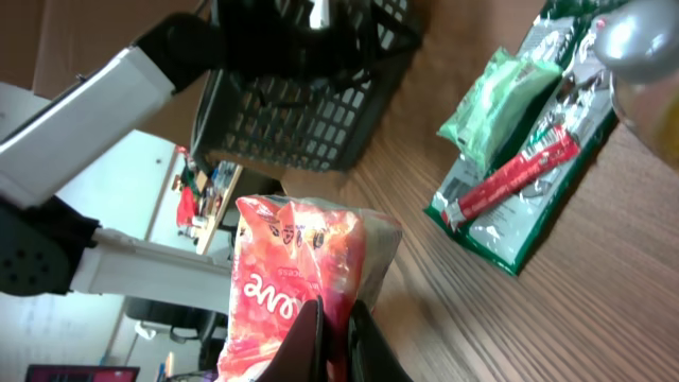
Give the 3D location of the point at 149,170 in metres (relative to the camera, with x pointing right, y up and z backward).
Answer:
(-1.356, 0.144, -2.482)

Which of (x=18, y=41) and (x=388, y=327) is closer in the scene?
(x=388, y=327)

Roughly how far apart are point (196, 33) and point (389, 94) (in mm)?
369

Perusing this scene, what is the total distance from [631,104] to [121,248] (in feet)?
1.431

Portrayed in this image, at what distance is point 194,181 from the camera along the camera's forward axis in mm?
2386

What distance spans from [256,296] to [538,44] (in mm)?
398

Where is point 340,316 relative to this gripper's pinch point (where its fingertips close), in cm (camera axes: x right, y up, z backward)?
(0.1, 0.3, 0.7)

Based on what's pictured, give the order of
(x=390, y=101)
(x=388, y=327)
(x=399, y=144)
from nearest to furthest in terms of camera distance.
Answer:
(x=388, y=327), (x=399, y=144), (x=390, y=101)

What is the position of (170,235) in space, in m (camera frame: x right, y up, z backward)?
(-1.318, -0.357, -2.723)

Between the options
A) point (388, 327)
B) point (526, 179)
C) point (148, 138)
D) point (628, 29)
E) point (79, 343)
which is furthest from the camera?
point (79, 343)

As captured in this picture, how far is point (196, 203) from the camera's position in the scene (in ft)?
7.747

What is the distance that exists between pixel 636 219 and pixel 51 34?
1015 millimetres

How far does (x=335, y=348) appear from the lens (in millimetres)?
86

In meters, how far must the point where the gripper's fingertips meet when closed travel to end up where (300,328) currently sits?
0.022

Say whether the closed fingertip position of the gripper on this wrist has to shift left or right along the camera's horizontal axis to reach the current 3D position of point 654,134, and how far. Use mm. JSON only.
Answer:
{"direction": "right", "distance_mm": 176}

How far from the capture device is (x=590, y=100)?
300mm

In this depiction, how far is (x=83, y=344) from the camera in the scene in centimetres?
285.7

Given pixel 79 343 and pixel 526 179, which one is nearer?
pixel 526 179

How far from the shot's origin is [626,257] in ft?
0.847

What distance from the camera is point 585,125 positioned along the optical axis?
0.977 feet

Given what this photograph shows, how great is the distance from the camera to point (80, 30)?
2.396 feet

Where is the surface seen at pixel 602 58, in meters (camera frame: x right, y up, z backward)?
(0.123, 0.061, -0.158)

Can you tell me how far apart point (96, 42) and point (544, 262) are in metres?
0.926

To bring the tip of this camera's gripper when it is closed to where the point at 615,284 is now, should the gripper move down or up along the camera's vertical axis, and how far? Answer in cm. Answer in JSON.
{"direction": "down", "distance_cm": 3.7}

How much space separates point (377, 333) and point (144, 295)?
0.381m

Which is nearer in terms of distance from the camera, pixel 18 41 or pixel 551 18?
pixel 551 18

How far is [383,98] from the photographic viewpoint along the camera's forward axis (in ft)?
2.040
